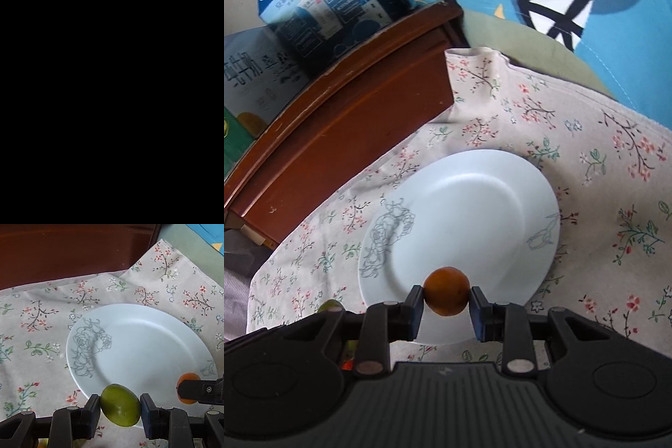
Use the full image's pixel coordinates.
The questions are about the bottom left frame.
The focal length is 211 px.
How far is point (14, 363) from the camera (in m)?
0.23
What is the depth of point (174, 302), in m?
0.38
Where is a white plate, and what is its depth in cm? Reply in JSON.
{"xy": [149, 334], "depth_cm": 31.4}
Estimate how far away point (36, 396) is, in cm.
20.8
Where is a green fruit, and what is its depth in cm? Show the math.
Position in the image: (120, 404)
Endpoints: (111, 422), (130, 390)
Size in the image = √((130 - 111)² + (422 - 390)²) = 37 px
True size ≈ 2.7 cm
Depth = focal length · true size / size in the image = 211 · 2.7 / 37 = 15.4 cm
